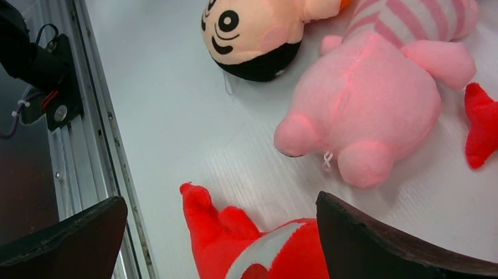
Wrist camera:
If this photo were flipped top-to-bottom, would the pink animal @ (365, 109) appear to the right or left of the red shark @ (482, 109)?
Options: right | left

left

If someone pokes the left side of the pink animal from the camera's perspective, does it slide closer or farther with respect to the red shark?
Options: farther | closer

closer

